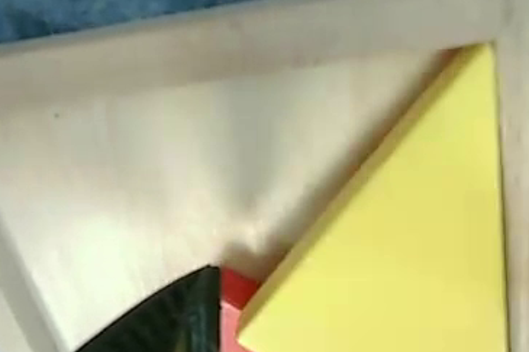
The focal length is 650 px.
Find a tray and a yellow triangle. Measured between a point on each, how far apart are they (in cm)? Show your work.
Tray: pixel (200, 35), depth ≈ 10.6 cm
Yellow triangle: pixel (416, 254), depth ≈ 11.7 cm
Offset in the image plane ≈ 5.3 cm
Depth offset = 11.7 - 10.6 = 1.1 cm
Distance = sqrt(offset in the image plane^2 + depth offset^2) = sqrt(5.3^2 + 1.1^2) = 5.4 cm
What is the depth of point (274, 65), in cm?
10.7
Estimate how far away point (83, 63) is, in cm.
11.1
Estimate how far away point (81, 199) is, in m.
0.132
